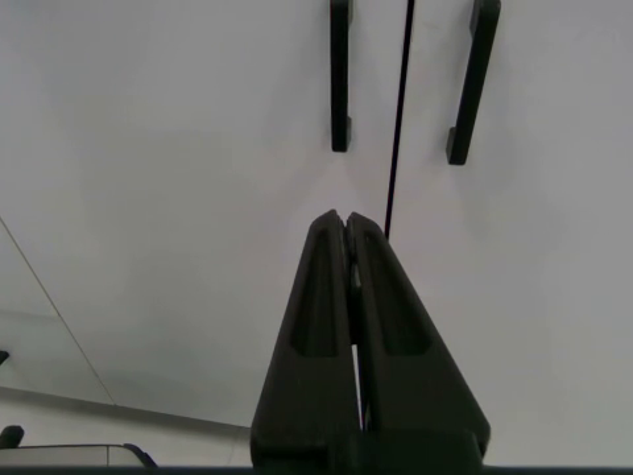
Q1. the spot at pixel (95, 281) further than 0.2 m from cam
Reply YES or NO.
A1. YES

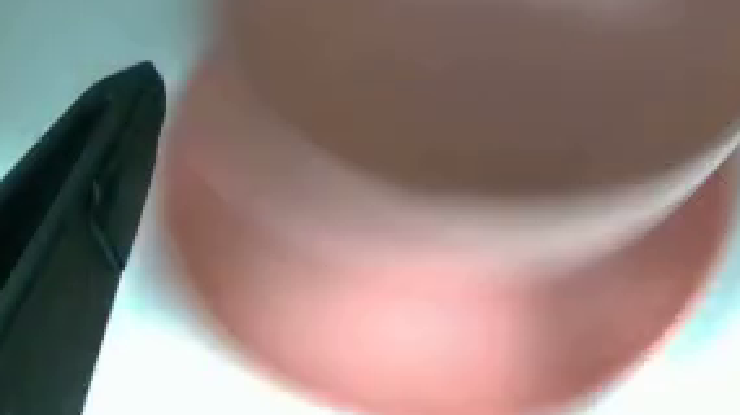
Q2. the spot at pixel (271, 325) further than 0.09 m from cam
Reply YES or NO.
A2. YES

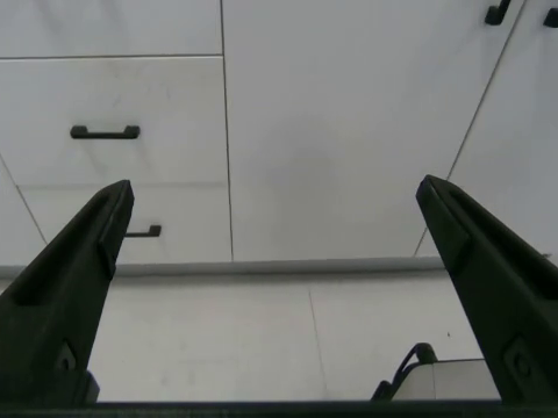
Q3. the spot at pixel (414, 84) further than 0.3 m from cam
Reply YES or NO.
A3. YES

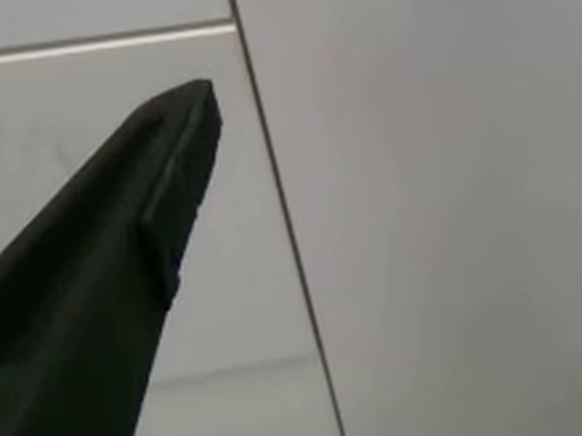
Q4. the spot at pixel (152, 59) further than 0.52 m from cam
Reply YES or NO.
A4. NO

